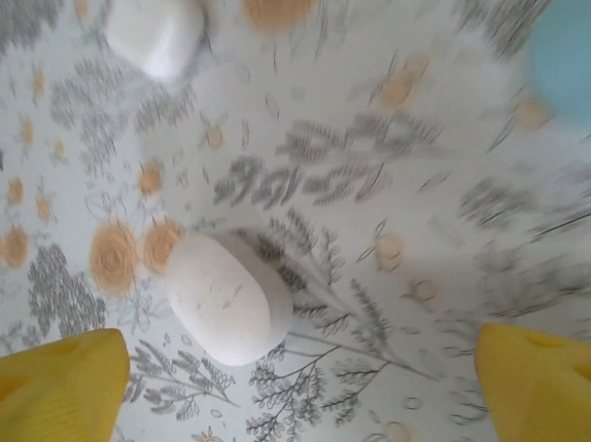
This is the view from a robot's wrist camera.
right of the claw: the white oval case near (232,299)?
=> no
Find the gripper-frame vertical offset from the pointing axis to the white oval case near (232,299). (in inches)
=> 1.2 down
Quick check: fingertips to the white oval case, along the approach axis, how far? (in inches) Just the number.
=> 2.2
